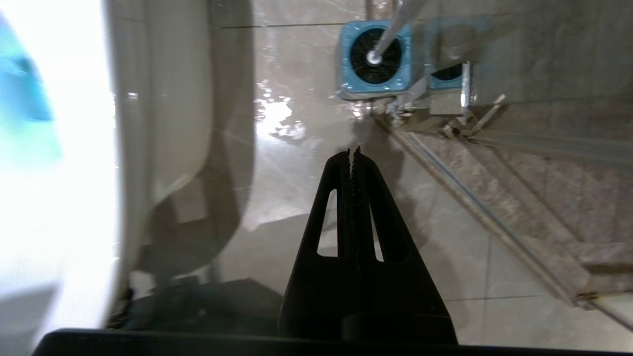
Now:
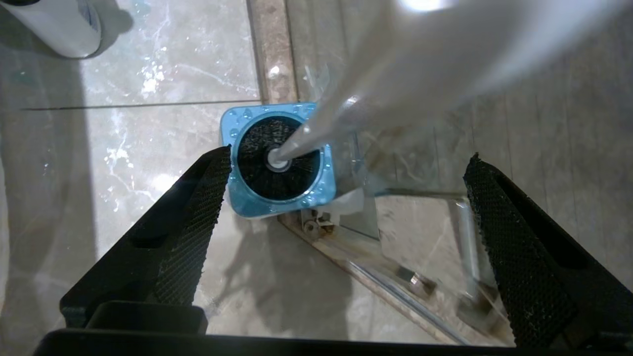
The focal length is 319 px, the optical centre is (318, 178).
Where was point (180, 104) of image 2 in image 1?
[310, 25]
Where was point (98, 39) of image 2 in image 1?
out of view
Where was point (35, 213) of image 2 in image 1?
[225, 93]
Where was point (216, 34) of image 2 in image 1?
out of view
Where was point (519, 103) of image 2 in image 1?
[615, 27]
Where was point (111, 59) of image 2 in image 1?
out of view
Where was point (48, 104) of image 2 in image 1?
[233, 24]
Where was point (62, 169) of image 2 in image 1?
[239, 67]
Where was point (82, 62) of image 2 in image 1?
out of view
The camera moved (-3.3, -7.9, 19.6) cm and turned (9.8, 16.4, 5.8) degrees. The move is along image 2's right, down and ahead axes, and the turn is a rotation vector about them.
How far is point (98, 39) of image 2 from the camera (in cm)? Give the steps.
Match in image 1: out of view, so can't triangulate
Estimated depth ≈ 38.3 cm
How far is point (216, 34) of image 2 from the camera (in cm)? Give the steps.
Match in image 1: out of view, so can't triangulate
Estimated depth ≈ 44.6 cm
